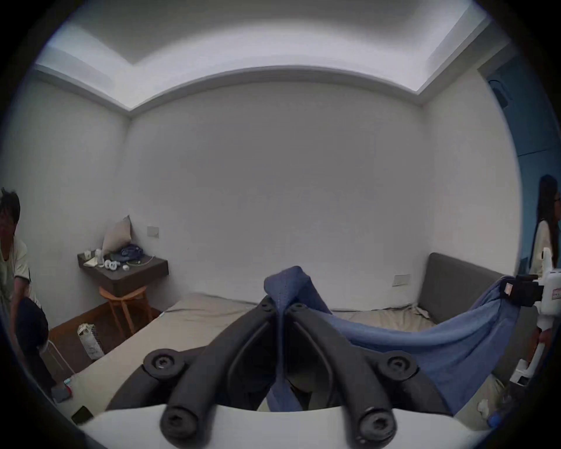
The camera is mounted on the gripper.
Point x=287, y=322 has a depth from the camera of 0.090 metres.
The distance from the camera to point x=211, y=133 is 1.157 metres.
Seen from the camera, of point x=360, y=148 and point x=180, y=284 the further one is point x=180, y=284.
Point x=333, y=305 is at a depth of 1.144 metres.
Relative to the camera, point x=209, y=130 sits at a depth of 1.157 metres.
Measured from the camera, point x=354, y=170 is 1.070 metres away.
